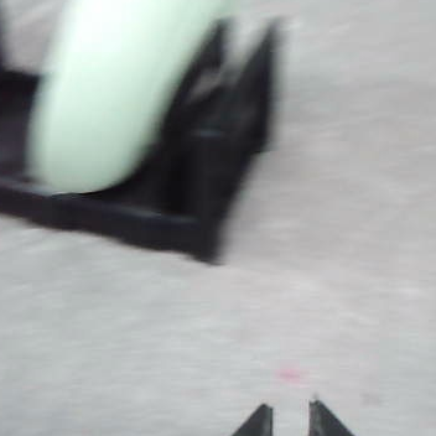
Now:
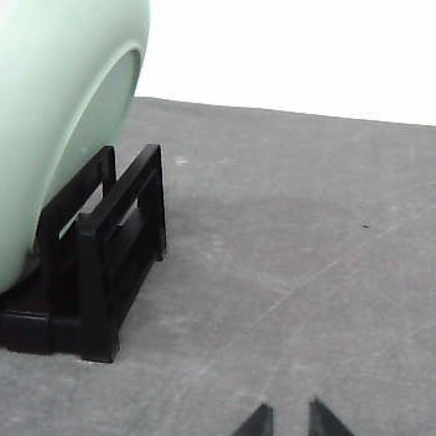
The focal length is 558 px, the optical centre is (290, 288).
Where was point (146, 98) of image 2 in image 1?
out of view
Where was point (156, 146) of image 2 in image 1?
[271, 23]
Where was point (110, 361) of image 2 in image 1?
[218, 264]
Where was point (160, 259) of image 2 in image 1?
[268, 150]
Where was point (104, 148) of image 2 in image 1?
[220, 24]
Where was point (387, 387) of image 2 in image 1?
out of view
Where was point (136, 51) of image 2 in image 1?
out of view
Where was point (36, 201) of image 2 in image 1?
[154, 100]
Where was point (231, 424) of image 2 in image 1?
[335, 346]
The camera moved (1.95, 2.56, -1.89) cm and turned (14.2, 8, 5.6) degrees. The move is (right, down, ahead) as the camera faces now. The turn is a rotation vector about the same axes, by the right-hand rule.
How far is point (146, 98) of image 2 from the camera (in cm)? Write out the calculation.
In image 1: out of view, so can't triangulate
Depth by eye ≈ 67.6 cm
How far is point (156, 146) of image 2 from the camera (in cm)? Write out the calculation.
In image 1: (271, 23)
Lens distortion: small
With the camera's turn undone = (271, 23) rotated by (-14.2, -8, -5.6) degrees = (179, 181)
Shift in y = 181 - 146 = 35 px
Pixels from centre = 181 - 288 = -107 px
Depth = (focal length * move down - pixels from centre * move ahead) / shift = (558 * 2.56 - (-107) * (-1.89)) / 35 = (1428.48 - 202.23) / 35 = 1226.25 / 35 = 35.0 cm
